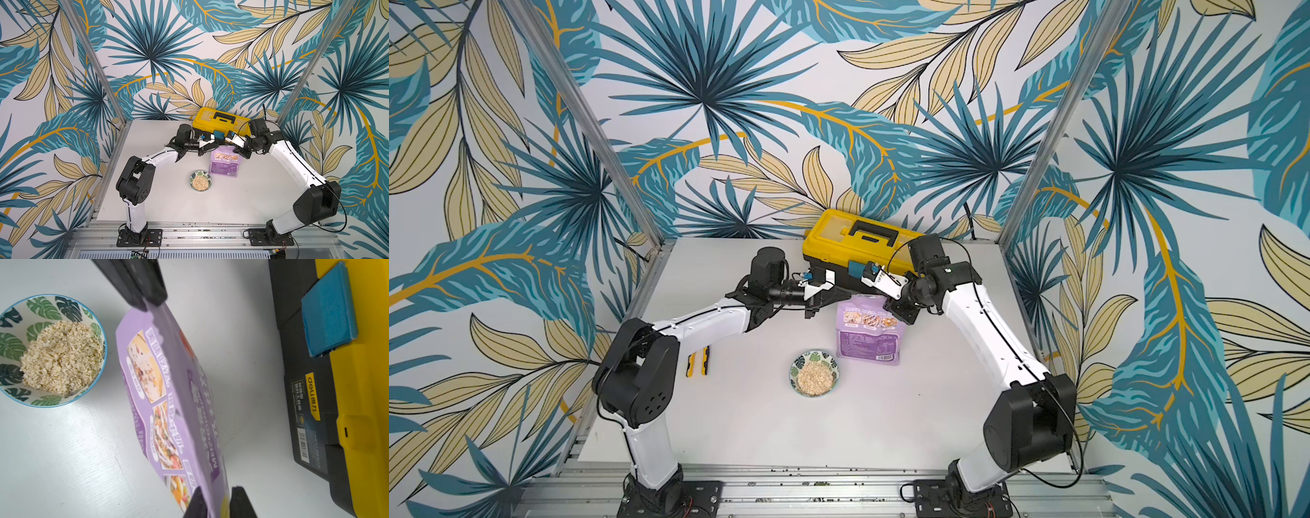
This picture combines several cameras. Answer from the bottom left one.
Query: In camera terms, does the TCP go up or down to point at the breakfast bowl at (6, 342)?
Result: up
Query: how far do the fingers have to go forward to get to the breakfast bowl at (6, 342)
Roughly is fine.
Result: 15 cm
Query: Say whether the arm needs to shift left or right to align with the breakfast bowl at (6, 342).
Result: left
